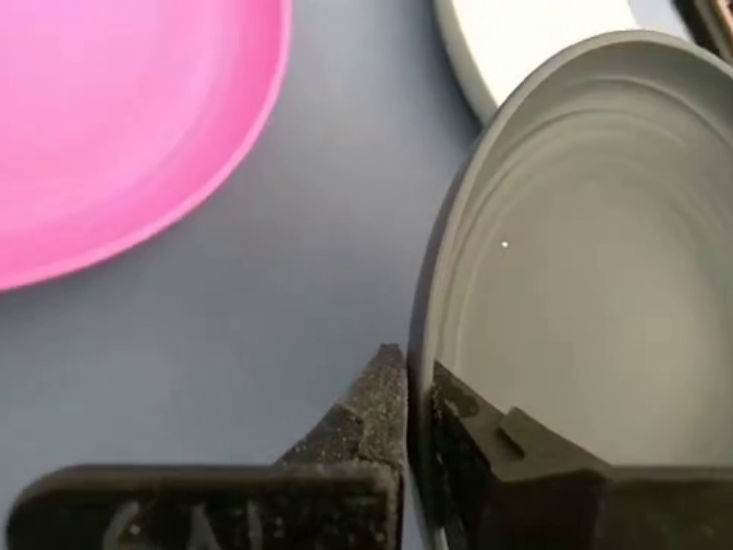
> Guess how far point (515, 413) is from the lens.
7.3 cm.
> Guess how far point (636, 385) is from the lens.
15.5 cm.
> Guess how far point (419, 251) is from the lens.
21.4 cm.
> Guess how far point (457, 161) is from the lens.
24.2 cm.
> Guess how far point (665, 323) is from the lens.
16.3 cm.
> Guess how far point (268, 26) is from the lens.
15.7 cm.
